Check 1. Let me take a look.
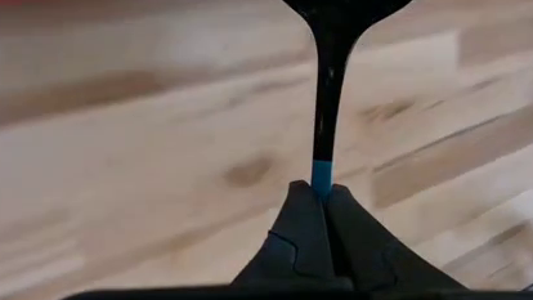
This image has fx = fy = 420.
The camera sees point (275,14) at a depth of 26 cm.
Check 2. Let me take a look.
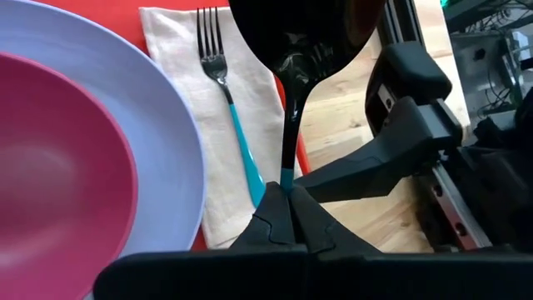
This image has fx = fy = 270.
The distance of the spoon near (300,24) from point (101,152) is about 15 cm.
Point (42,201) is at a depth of 19 cm.
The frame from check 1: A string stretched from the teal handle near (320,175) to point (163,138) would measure 17 cm.
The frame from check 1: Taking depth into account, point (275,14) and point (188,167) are 11 cm apart.
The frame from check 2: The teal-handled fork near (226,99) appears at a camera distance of 27 cm.
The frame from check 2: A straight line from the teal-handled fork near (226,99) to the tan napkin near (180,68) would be 5 cm long.
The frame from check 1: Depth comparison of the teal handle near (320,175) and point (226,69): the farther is point (226,69).
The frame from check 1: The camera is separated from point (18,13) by 21 cm.
